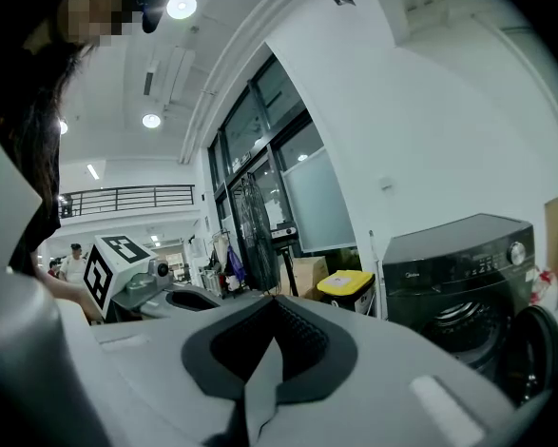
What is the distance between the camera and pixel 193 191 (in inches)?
181.91

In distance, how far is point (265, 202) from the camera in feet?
8.109

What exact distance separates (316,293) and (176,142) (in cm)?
585.9

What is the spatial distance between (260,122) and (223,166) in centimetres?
163.4

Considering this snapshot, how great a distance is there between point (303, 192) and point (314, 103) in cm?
109.5

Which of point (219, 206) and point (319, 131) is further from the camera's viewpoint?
point (219, 206)

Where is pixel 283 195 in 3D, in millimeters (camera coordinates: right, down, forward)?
(70, -414, 2083)

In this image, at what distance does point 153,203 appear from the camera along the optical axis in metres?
3.622

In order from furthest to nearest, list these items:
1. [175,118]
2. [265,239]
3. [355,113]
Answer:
[175,118], [355,113], [265,239]

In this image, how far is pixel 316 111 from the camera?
4.134ft

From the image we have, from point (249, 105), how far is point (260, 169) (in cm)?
166.5

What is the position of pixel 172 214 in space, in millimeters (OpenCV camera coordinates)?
(-3482, -311, 4028)

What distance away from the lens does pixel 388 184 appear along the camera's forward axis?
0.949 metres

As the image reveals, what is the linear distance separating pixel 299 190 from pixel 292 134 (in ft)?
2.904

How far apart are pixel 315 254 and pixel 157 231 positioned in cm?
565.5

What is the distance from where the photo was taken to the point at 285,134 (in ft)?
6.515

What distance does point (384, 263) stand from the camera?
445 mm

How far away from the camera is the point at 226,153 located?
3.453 metres

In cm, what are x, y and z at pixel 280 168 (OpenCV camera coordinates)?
(3.2, -85.6, 216.0)

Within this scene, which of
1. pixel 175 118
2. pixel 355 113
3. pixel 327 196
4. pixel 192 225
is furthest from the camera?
pixel 192 225

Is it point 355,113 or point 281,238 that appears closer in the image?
point 281,238

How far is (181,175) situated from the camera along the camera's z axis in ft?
14.322

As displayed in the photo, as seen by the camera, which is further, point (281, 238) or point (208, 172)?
point (208, 172)
